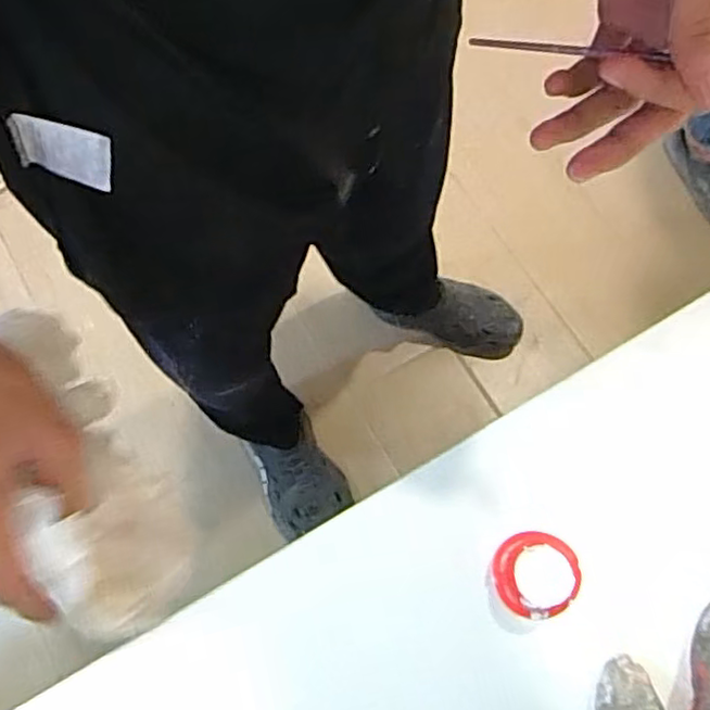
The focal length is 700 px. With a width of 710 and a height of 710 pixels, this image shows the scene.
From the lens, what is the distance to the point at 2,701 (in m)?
1.025

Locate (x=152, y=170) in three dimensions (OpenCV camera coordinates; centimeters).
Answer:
(-11.0, -10.0, 38.1)

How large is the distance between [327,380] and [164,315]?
2.383 ft

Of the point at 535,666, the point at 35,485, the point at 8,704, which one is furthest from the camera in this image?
the point at 8,704

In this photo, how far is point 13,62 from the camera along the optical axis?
0.329 m

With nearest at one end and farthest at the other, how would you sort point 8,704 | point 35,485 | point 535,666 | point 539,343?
point 35,485
point 535,666
point 8,704
point 539,343

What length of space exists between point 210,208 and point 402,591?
0.248 meters

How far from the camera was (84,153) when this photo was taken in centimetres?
35.7

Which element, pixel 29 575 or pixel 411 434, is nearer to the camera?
pixel 29 575

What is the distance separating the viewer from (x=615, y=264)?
1282mm

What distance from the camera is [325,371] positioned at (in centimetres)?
122.7

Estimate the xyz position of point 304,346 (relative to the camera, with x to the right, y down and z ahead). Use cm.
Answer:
(-8.8, -1.4, 122.7)

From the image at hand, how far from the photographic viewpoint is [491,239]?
1322 mm

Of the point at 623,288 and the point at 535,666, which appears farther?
the point at 623,288

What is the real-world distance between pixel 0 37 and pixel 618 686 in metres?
0.413

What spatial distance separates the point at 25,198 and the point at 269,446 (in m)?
0.762

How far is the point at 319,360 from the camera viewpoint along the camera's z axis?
4.036 ft

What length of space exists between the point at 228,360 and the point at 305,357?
58.9cm

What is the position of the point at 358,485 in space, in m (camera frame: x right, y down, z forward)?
(0.006, 0.217, 1.169)

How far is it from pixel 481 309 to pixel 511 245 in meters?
0.187

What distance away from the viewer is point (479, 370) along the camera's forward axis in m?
1.228

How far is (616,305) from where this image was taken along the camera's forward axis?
1253mm

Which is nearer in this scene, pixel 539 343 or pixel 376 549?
pixel 376 549
